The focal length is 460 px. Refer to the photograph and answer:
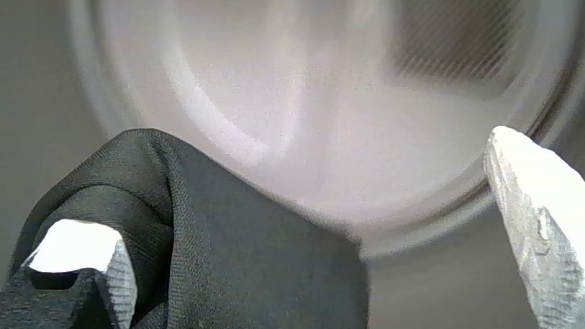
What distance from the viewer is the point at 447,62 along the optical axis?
59.7 centimetres

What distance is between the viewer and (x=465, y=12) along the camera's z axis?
569 mm

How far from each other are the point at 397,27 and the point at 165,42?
0.307m

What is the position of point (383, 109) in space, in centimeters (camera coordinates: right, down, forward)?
(12.0, -7.4, 62.4)

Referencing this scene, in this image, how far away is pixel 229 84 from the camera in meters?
0.645

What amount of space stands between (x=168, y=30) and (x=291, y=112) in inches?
7.79

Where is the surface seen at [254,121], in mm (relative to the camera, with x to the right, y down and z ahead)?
(-54, -61, 655)

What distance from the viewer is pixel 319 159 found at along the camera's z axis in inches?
25.78

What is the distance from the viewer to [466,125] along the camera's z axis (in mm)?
615

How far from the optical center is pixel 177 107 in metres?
0.658

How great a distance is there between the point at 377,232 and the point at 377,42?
0.258m

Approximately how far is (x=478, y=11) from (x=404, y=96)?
0.133 meters

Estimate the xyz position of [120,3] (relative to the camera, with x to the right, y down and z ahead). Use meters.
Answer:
(-0.225, -0.210, 0.609)

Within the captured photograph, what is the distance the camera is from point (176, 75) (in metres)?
0.645

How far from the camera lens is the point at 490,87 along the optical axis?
1.952 ft

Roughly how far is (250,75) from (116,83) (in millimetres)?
180

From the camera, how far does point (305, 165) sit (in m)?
0.659

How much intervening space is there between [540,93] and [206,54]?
424mm
